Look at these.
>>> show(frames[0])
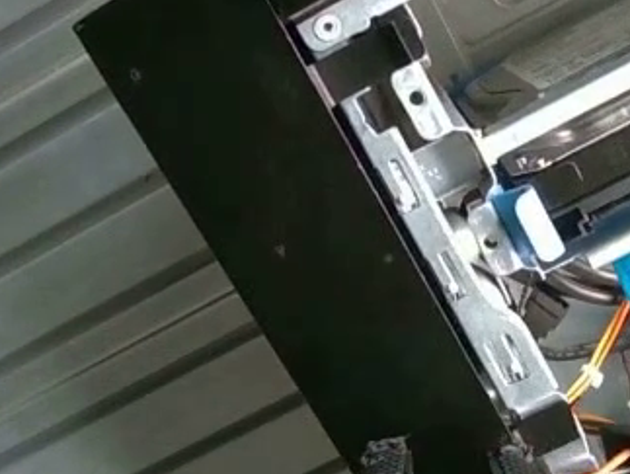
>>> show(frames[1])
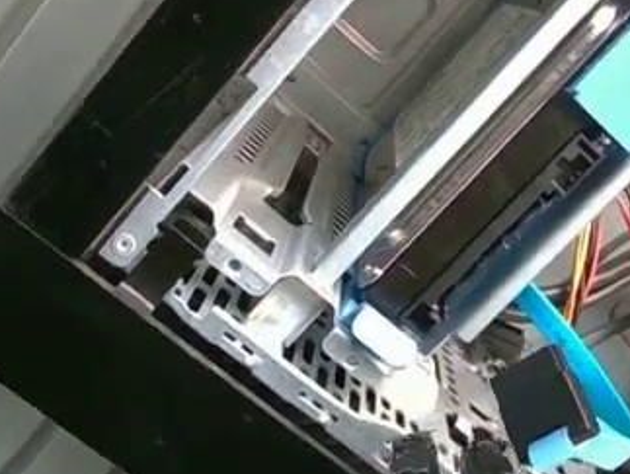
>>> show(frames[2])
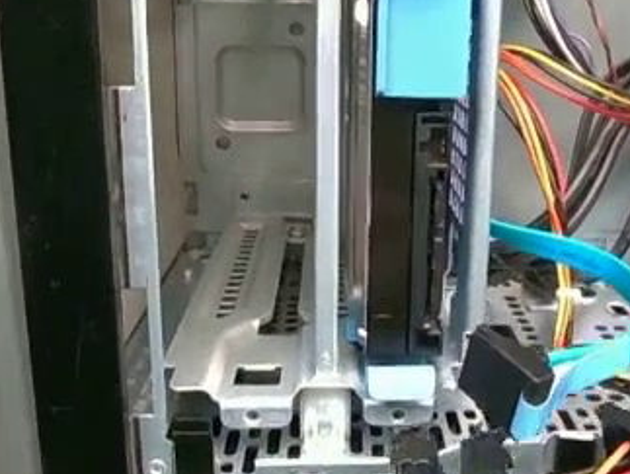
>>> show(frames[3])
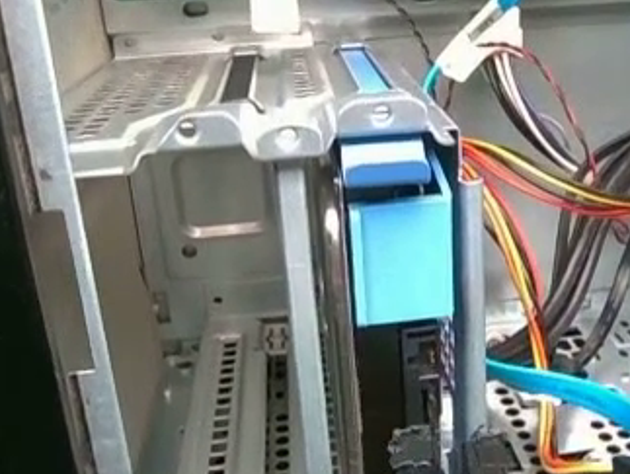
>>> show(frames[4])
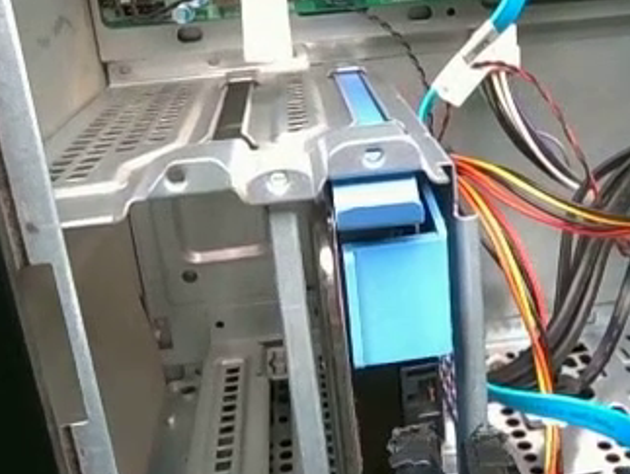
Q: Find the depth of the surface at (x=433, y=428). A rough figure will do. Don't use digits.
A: seventeen centimetres
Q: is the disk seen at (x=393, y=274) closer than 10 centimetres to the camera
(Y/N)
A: N
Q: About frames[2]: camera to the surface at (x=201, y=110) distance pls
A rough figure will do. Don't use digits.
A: thirty-three centimetres
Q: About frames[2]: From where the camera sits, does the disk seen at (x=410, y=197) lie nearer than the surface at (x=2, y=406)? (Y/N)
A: Y
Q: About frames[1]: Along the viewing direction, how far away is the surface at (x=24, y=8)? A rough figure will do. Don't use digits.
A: thirty-two centimetres
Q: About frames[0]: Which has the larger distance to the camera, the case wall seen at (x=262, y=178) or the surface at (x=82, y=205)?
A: the surface at (x=82, y=205)
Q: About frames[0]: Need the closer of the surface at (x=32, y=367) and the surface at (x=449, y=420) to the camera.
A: the surface at (x=449, y=420)
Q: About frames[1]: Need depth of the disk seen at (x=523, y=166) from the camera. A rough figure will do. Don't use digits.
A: seventeen centimetres
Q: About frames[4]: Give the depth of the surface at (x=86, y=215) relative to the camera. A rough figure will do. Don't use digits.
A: fifteen centimetres
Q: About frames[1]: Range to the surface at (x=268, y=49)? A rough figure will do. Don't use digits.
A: fifteen centimetres
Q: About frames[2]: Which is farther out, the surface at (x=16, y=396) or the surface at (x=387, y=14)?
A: the surface at (x=16, y=396)
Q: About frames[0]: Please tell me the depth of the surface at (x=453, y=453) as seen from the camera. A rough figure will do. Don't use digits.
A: seventeen centimetres
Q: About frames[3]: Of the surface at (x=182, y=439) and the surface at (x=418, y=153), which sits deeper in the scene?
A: the surface at (x=182, y=439)
